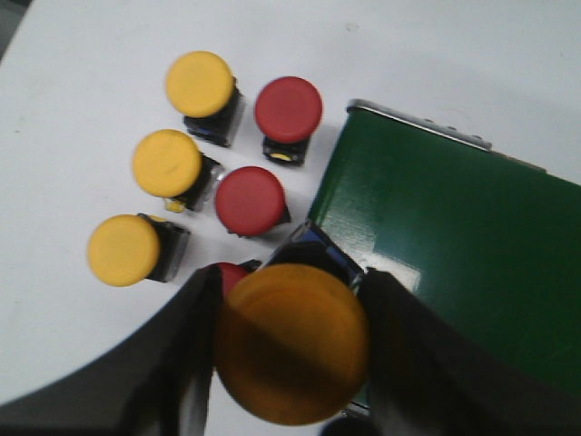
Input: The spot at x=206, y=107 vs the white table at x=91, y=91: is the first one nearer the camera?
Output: Yep.
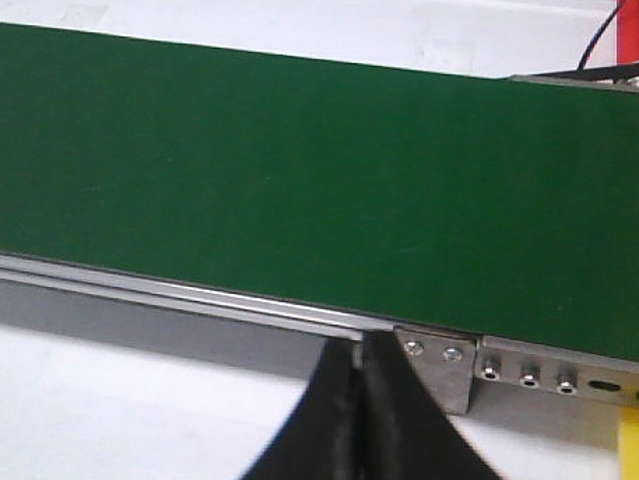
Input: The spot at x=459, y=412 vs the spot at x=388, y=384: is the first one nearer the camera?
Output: Nope.
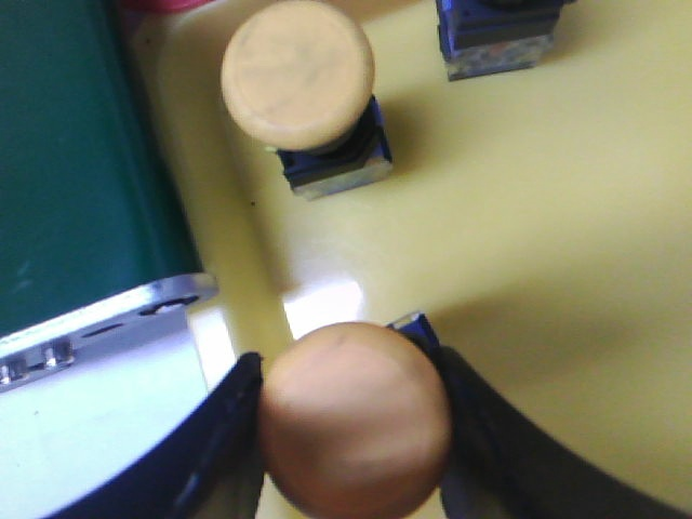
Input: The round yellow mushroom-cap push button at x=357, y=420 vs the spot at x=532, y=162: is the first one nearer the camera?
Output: Yep.
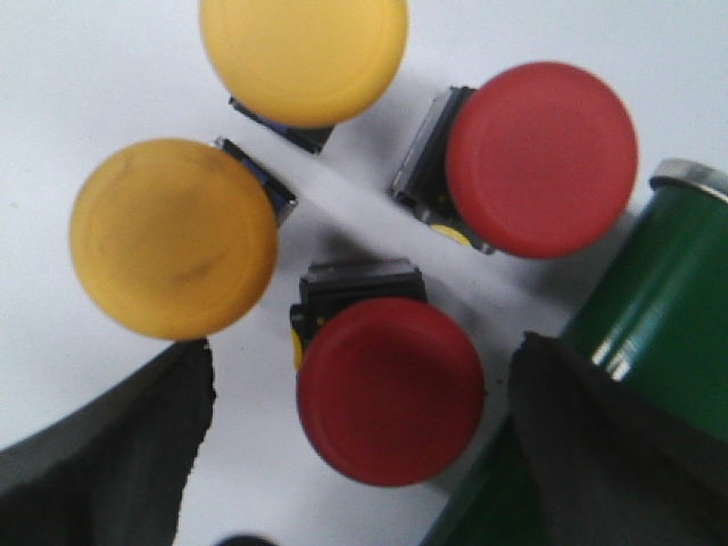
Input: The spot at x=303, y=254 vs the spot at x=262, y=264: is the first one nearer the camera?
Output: Nope.
